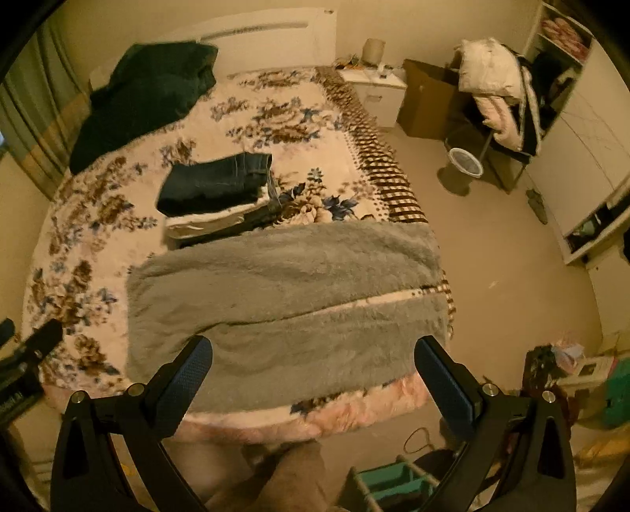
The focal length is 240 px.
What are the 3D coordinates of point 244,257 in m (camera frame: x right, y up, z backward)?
(-0.161, 0.023, -0.563)

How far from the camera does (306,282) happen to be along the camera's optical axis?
553mm

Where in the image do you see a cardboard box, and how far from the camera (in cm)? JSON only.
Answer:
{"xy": [429, 99], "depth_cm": 125.6}

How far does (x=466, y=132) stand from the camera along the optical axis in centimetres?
151.9

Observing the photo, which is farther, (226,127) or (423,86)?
(423,86)

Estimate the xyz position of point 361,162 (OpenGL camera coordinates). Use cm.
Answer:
(16.3, 34.6, -74.2)

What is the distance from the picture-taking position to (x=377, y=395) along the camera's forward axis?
0.501 meters

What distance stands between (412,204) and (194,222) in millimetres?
591

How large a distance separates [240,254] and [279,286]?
12.5 centimetres

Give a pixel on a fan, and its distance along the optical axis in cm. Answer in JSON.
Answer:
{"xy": [467, 162], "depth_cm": 127.7}

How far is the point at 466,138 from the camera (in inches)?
61.28

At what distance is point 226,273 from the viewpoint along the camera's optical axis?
1.829ft

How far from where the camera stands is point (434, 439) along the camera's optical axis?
820 millimetres

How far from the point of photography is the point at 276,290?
1.786 ft

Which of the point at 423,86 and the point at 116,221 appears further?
the point at 423,86

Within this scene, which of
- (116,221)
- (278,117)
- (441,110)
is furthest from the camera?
(441,110)

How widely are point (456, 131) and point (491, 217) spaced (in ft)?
2.553

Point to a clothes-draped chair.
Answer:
[496,87]

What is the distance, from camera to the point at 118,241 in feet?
2.022

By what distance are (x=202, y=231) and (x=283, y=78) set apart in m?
1.138
